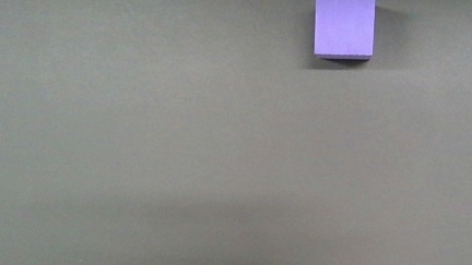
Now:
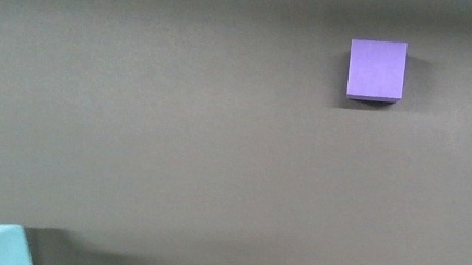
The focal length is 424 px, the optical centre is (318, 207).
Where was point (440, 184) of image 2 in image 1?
[421, 144]
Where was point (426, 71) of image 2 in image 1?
[400, 23]
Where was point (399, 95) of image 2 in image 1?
[369, 52]
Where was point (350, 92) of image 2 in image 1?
[318, 51]
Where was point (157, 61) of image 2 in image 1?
[118, 30]
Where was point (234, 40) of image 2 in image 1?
[195, 2]
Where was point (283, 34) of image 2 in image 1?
out of view
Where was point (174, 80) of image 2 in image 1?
[137, 49]
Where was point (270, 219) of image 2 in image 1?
[248, 189]
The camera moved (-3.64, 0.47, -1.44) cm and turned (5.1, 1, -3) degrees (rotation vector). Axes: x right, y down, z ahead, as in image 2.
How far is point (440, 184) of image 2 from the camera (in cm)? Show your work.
In image 1: (421, 144)
Lens distortion: small
Corrected for the turn = (421, 144) rotated by (-5.1, -1, 3) degrees = (414, 188)
Shift in x = 414 - 440 = -26 px
Pixels from centre = 414 - 318 = 96 px
Depth = (focal length × move right - pixels from centre × move ahead) / shift = (424 × (-3.64) - 96 × (-1.44)) / (-26) = (-1543.36 - (-138.24)) / (-26) = -1405.12 / (-26) = 54.0 cm
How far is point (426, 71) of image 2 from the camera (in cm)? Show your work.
In image 1: (400, 23)
Lens distortion: small
Corrected for the turn = (400, 23) rotated by (-5.1, -1, 3) degrees = (398, 71)
Shift in x = 398 - 426 = -28 px
Pixels from centre = 398 - 318 = 80 px
Depth = (focal length × move right - pixels from centre × move ahead) / shift = (424 × (-3.64) - 80 × (-1.44)) / (-28) = (-1543.36 - (-115.2)) / (-28) = -1428.16 / (-28) = 51.0 cm
